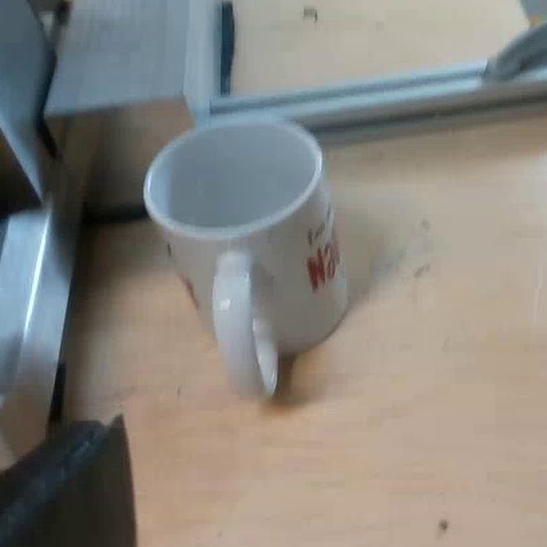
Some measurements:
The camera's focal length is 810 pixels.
**How much does the white mug near <237, 195> measure along its longest side?**
11.8 cm

**Can you estimate how wide the white mug near <237, 195> actually is?**
7.4 cm

**How far into the scene is the handle near <246, 344>, counting from the camera?**
34.0 cm

